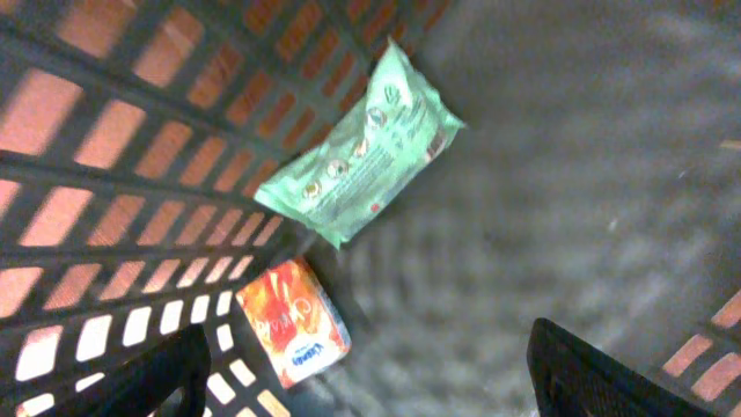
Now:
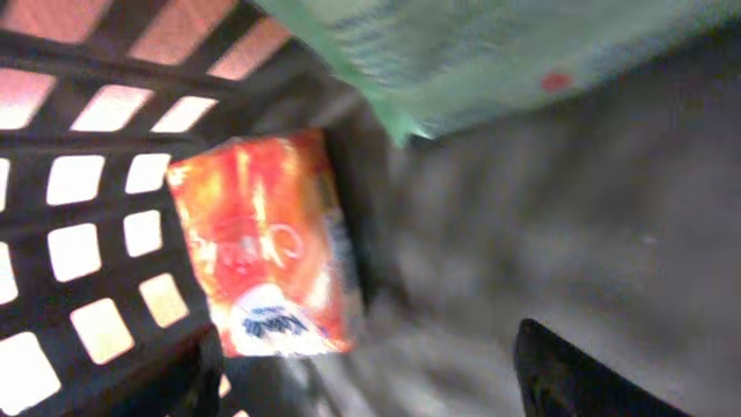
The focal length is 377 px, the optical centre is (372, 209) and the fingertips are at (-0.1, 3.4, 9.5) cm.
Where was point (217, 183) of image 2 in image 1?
[263, 291]
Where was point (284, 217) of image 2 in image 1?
[298, 294]
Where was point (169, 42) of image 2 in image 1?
[243, 235]
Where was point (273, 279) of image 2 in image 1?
[301, 329]
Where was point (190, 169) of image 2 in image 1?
[248, 290]
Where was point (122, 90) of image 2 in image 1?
[223, 259]
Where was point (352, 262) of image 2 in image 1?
[335, 309]
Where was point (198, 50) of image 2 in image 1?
[251, 236]
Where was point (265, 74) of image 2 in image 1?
[272, 239]
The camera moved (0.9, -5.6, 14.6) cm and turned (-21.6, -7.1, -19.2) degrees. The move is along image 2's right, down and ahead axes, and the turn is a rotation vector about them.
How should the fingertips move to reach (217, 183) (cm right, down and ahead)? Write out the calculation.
Match in image 1: (263, 291)
Lens distortion: small
Corrected for the turn = (263, 291) rotated by (21.6, 7.1, 19.2) degrees = (315, 117)
Disparity in x = 315 - 217 = 98 px
Pixels from centre = 315 - 372 = -57 px
Depth = (focal length · move right - pixels from centre · move ahead) / disparity = (377 · 0.9 - (-57) · 14.6) / 98 = (339.3 - (-832.2)) / 98 = 1171.5 / 98 = 12.0 cm
Right of the camera = (x - centre x) · depth / focal length = (217 - 372) · 12.0 / 377 = -4.9 cm
Down from the camera = (y - centre y) · depth / focal length = (183 - 209) · 12.0 / 377 = -0.8 cm
From the fingertips = (right, down, depth) - fingertips = (-4.9, -0.8, 12.0) - (-0.1, 3.4, 9.5) = (-4.8, -4.2, 2.5) cm
Would closing now pinch that exact spot? no
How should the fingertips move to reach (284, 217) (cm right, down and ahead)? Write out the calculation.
Match in image 1: (298, 294)
Lens distortion: small
Corrected for the turn = (298, 294) rotated by (21.6, 7.1, 19.2) degrees = (346, 131)
Disparity in y = 131 - 217 = -86 px
Pixels from centre = 131 - 209 = -78 px
Depth = (focal length · move down - pixels from centre · move ahead) / disparity = (377 · (-5.6) - (-78) · 14.6) / (-86) = (-2111.2 - (-1138.8)) / (-86) = -972.4 / (-86) = 11.3 cm
Right of the camera = (x - centre x) · depth / focal length = (284 - 372) · 11.3 / 377 = -2.6 cm
Down from the camera = (y - centre y) · depth / focal length = (217 - 209) · 11.3 / 377 = 0.2 cm
From the fingertips = (right, down, depth) - fingertips = (-2.6, 0.2, 11.3) - (-0.1, 3.4, 9.5) = (-2.5, -3.2, 1.8) cm
Would closing now pinch that exact spot? no
